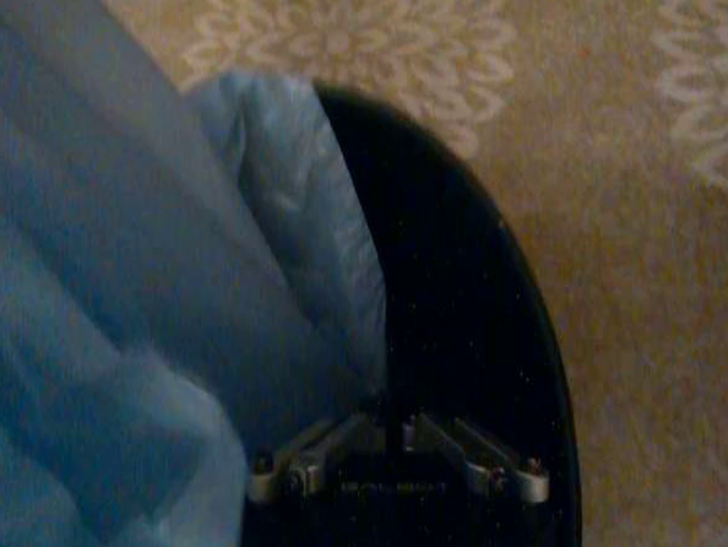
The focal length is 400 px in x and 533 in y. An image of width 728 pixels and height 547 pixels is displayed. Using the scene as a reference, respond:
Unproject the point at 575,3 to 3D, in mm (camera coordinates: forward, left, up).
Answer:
(473, -252, 242)

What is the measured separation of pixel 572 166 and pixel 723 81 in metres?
0.174

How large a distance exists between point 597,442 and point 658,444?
48 mm

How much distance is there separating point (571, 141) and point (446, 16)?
195 millimetres

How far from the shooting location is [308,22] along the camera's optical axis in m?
0.544

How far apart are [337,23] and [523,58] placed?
240mm

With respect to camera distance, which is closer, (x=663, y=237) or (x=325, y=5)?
(x=663, y=237)

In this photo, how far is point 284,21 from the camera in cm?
55.4

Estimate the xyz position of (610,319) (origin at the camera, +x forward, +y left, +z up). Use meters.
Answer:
(0.365, -0.227, -0.032)

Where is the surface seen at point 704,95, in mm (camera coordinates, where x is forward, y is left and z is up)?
(418, -358, 141)

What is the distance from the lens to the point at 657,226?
384 millimetres

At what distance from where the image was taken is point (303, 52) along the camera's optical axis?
0.532m

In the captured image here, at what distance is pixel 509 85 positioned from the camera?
45.7 cm

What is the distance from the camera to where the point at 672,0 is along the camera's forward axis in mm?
456

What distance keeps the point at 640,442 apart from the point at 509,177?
0.718 feet

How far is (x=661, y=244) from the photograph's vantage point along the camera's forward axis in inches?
14.92

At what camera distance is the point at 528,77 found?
455 mm

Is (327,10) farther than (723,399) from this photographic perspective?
Yes

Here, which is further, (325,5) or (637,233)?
(325,5)

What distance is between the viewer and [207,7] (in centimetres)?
58.4

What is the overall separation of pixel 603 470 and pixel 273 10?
0.569 metres
